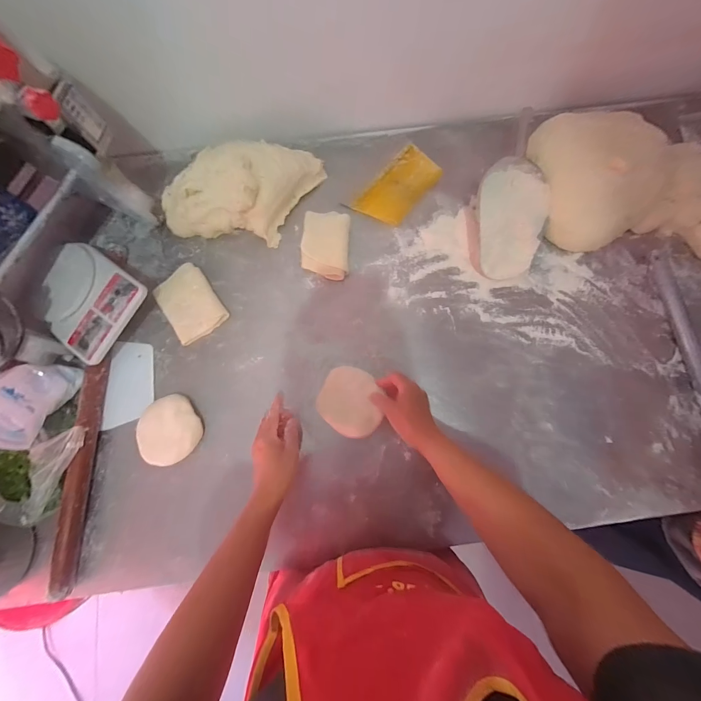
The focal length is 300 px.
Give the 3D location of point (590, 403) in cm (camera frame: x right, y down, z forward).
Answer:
(42.4, 9.4, 53.1)

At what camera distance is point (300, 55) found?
22.01 inches

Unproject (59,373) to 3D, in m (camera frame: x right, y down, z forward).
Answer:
(-0.486, 0.038, 0.502)

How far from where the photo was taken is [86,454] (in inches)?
19.14

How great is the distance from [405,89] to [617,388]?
710mm

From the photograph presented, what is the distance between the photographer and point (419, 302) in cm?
55.1

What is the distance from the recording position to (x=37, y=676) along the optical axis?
1.232m

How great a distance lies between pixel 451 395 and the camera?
0.523 metres

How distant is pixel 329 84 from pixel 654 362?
2.643ft

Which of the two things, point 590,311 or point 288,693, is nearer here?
point 288,693

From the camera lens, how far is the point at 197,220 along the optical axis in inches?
21.37

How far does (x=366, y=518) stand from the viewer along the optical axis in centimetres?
48.6

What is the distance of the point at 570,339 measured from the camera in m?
0.544

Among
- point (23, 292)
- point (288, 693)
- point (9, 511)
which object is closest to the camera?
point (288, 693)

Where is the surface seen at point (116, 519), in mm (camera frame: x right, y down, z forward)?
(-377, 272, 484)

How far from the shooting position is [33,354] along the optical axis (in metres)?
0.475

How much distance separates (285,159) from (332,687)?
67.9cm

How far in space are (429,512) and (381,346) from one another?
0.932 feet

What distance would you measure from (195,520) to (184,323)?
32.3cm

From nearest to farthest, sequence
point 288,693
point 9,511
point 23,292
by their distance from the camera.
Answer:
point 288,693, point 9,511, point 23,292

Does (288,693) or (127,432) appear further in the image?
(127,432)

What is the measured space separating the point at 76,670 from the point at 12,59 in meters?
1.725
